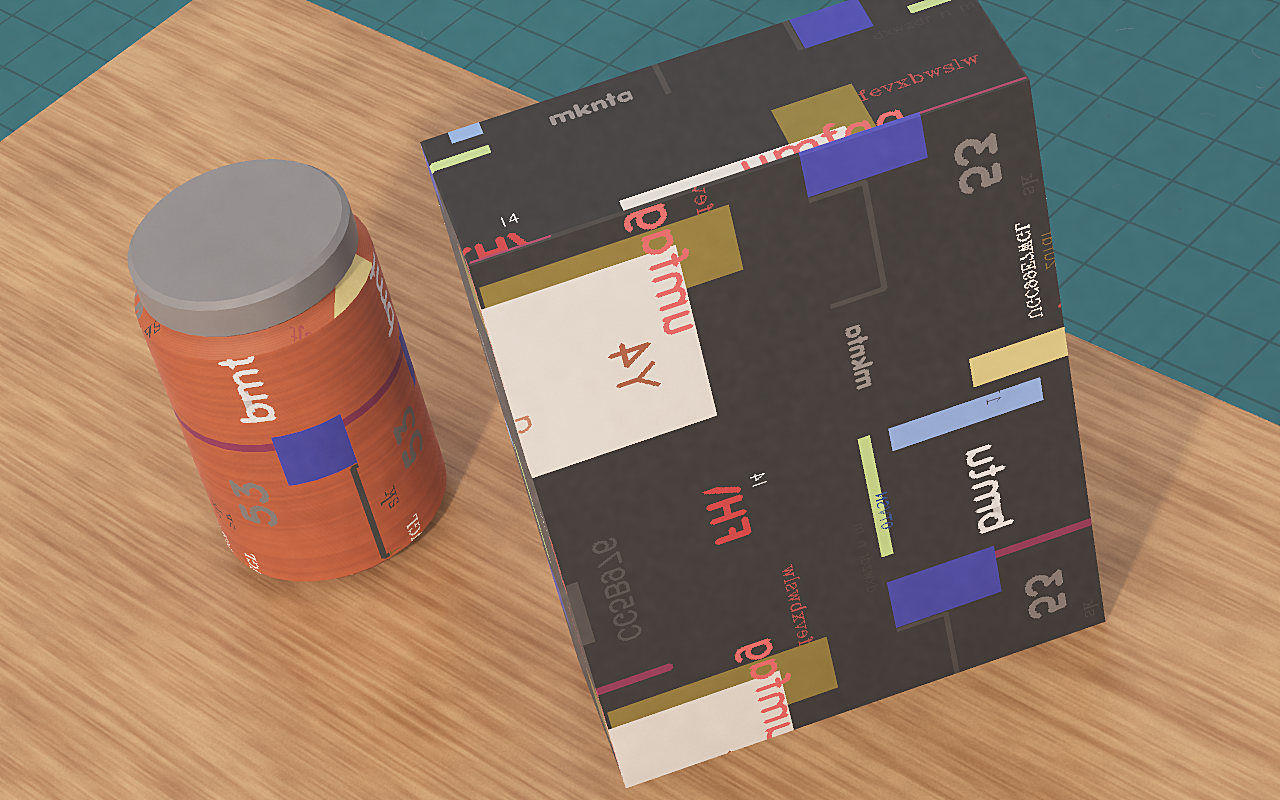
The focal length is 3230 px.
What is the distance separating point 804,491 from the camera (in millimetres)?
939

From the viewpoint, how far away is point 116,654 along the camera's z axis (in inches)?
42.71

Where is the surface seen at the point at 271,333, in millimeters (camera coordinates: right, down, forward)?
(-116, -21, 1015)

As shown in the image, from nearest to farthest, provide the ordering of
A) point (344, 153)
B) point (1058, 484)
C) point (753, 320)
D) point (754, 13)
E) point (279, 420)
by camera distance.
point (753, 320), point (1058, 484), point (279, 420), point (344, 153), point (754, 13)

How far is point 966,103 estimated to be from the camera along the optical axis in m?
0.86

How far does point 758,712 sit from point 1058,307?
0.16 metres

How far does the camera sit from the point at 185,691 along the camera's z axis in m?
1.07

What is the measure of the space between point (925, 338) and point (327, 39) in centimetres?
47.7

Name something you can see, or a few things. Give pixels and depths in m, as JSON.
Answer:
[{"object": "jar", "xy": [287, 369], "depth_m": 1.020}]

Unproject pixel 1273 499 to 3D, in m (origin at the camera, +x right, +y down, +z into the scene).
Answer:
(0.203, 0.032, 1.035)

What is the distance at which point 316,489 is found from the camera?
3.461 feet

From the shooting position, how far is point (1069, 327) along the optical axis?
2.43 meters

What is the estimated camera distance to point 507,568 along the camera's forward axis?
3.539ft

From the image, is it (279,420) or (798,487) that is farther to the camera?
(279,420)

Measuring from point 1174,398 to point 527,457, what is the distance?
10.76 inches

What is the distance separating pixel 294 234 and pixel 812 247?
21.1cm

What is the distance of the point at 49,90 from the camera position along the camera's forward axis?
2.92 meters

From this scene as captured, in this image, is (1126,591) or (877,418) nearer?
(877,418)
